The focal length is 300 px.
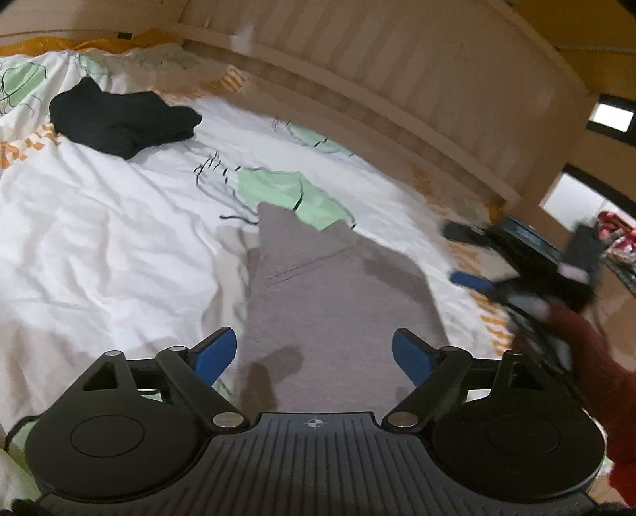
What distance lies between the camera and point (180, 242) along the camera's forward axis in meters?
0.27

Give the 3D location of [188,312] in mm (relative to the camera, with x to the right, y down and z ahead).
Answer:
(-99, 36, 215)

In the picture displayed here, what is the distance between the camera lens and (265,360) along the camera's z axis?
0.682 ft

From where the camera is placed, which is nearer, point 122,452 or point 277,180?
point 122,452

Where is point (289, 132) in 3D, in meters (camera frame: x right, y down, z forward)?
(-0.071, -0.381, 0.783)

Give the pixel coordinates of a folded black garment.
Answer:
(119, 119)

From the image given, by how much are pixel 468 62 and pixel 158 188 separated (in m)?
1.30

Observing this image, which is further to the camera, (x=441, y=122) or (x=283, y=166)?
(x=441, y=122)

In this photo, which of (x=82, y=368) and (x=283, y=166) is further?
(x=283, y=166)

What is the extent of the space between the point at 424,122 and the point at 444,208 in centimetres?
44.8

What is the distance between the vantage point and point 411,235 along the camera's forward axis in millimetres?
593

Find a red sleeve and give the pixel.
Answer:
(588, 357)

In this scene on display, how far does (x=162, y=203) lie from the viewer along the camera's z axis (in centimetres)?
29.6

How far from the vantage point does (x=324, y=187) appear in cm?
60.4

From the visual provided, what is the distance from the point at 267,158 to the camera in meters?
0.57

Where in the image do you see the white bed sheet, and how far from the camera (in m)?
(119,238), 0.231 m

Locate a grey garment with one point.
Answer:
(338, 301)

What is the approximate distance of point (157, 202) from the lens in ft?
0.96

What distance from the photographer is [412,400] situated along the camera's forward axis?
0.07 meters

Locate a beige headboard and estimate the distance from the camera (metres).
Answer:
[397,79], 1.009 metres

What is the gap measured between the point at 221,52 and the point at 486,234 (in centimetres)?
125.1

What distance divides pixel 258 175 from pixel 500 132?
1183 millimetres
